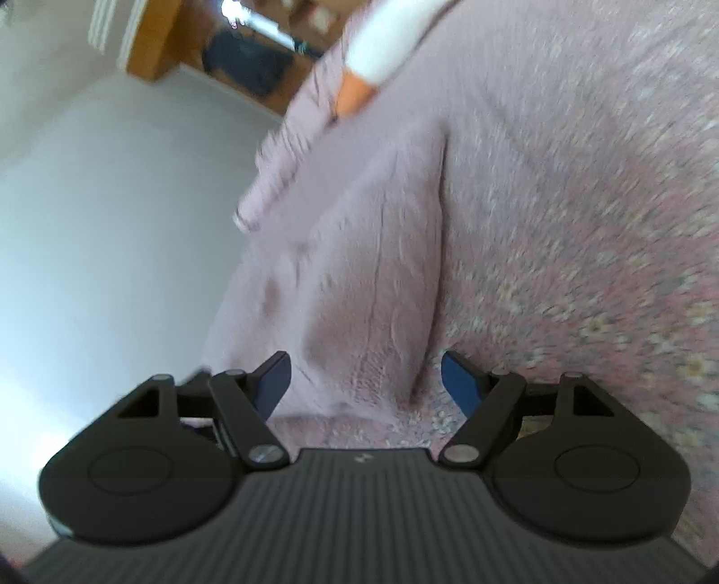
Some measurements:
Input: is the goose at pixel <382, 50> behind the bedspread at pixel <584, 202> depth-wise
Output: Yep.
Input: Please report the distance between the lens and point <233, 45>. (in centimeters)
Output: It's roughly 240.1 cm from the lens.
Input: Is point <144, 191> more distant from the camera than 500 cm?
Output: Nope.
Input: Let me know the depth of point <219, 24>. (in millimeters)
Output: About 2324 mm.
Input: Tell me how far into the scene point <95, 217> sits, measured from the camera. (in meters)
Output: It's about 1.760 m away.
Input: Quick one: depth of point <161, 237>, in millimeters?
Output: Depth: 2074 mm.
